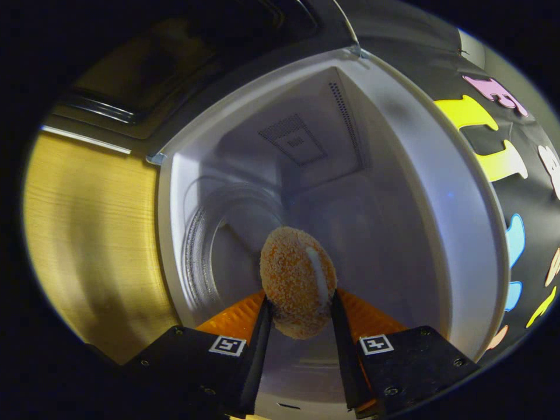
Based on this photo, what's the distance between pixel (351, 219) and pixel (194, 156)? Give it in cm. About 32.9 cm, straight-line.
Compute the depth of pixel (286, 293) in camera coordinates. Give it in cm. About 11.1 cm.
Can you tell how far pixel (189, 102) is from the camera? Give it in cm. I'd say 11.0 cm.
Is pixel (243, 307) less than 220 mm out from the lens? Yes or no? Yes
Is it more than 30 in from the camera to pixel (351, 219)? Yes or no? No
